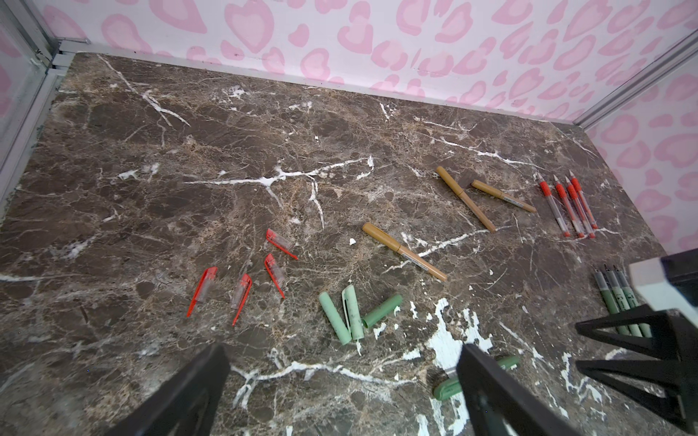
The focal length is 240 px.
Measured from the camera, the surface at (529, 400) is 64 millimetres away.
The camera depth at the brown marble-patterned counter at (170, 144) is 328 millimetres.
The z-distance from the camera to the tan-brown capped pens at (404, 251) is 346 millimetres.
The 3D distance between the surface at (454, 279) and the tan-brown capped pens at (404, 251) comes to 91 millimetres.
Of the surface at (67, 287) and the surface at (454, 279), the camera is closer to the surface at (67, 287).
Between the surface at (85, 289) and the surface at (545, 16), the lens is nearest to the surface at (85, 289).
The distance between the camera and the surface at (68, 377) comes out to 212 millimetres.
